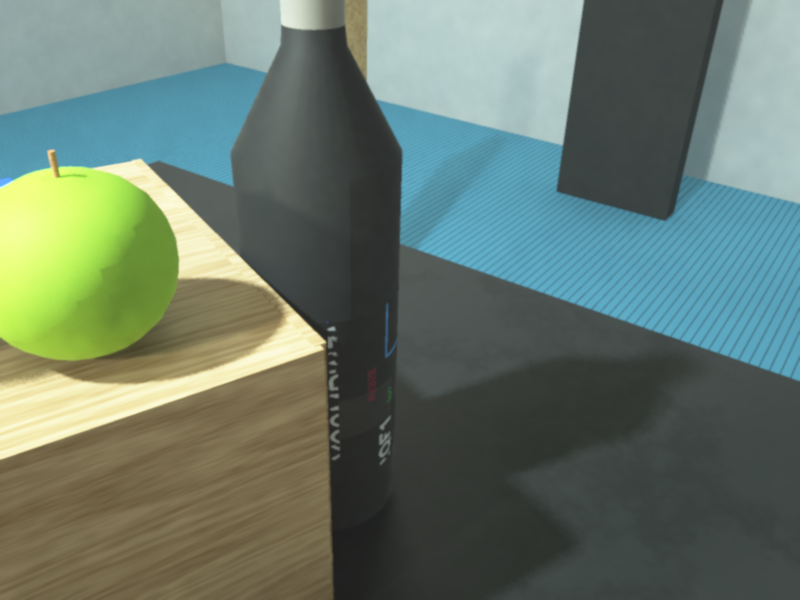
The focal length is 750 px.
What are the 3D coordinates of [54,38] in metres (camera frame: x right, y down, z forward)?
(-1.797, -1.360, 3.880)

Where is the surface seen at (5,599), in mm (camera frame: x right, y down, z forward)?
(-149, 113, 282)

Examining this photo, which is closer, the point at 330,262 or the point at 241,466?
the point at 241,466

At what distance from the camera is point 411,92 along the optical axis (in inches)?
158.84

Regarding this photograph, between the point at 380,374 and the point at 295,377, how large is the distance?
115 mm

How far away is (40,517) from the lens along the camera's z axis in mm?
275

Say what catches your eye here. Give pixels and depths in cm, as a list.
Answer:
- bottle (329, 235): 36.2 cm

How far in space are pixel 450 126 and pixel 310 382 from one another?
11.912 feet

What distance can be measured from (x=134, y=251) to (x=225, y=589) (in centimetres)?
17.1

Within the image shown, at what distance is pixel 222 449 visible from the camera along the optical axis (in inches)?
12.20

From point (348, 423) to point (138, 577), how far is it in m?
0.145

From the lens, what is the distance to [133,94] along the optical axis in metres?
4.159

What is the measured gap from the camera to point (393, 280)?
40.6cm

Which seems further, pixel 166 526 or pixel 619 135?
pixel 619 135

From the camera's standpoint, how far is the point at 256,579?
35.9 centimetres

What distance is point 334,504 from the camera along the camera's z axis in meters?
0.456

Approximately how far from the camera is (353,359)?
0.405 metres

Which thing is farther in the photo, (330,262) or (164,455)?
(330,262)
